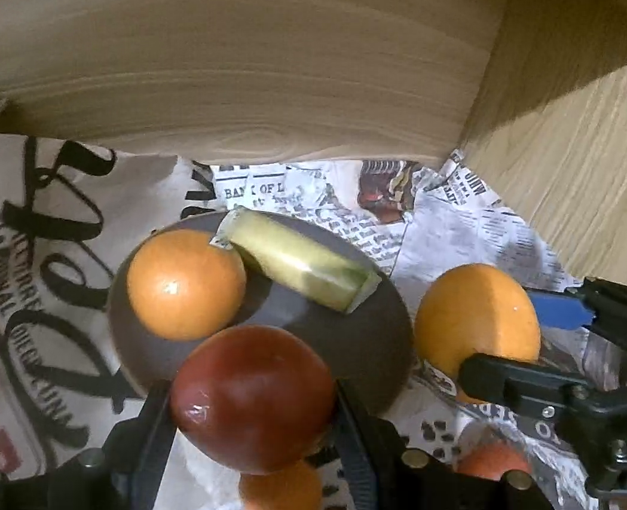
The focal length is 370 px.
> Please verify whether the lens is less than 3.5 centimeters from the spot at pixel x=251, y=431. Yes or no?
No.
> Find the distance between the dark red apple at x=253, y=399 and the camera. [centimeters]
Estimated at 8.9 centimeters.
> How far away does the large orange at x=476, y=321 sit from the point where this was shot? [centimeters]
I'd estimate 13.4 centimeters.
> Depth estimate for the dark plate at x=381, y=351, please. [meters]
Roughly 0.230 meters from the viewpoint.
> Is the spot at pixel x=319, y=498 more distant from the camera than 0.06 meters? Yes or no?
Yes.
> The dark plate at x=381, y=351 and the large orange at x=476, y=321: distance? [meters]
0.104 meters
